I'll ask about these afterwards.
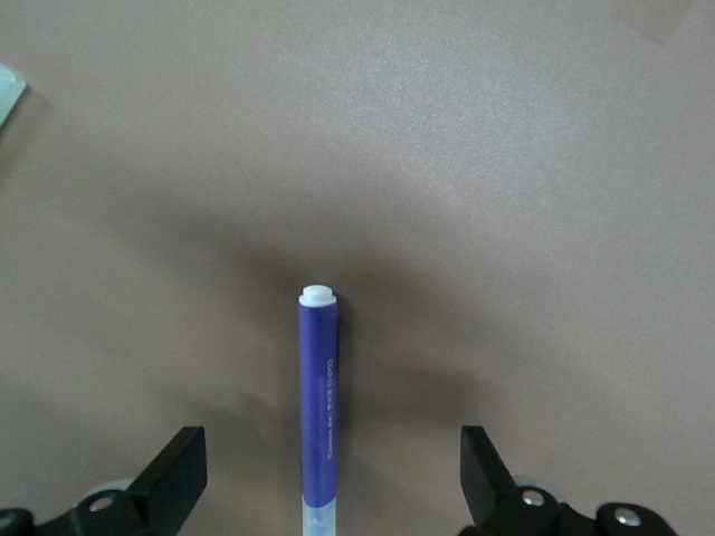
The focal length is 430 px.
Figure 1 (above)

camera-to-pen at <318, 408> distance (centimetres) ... 17.9
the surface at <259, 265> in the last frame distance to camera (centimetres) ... 17.9
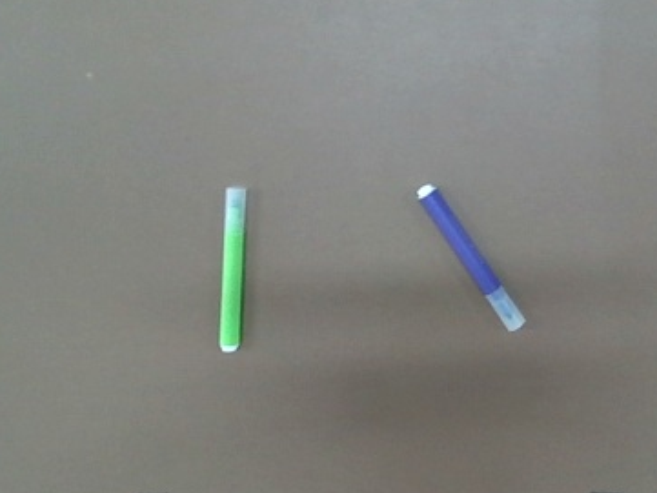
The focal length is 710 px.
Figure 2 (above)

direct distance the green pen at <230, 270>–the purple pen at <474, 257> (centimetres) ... 19.2
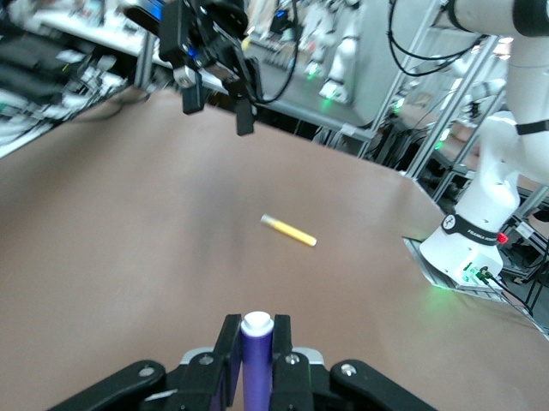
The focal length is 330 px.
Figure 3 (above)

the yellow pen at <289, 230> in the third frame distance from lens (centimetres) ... 74.5
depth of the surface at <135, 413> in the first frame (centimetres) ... 19.7
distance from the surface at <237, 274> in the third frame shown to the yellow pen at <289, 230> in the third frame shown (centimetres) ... 20.1
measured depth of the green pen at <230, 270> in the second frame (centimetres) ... 57.4
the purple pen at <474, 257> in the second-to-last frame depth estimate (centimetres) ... 53.3
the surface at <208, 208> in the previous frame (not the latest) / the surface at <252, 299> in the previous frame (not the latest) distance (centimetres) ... 8.0
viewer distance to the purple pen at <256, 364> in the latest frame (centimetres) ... 14.8
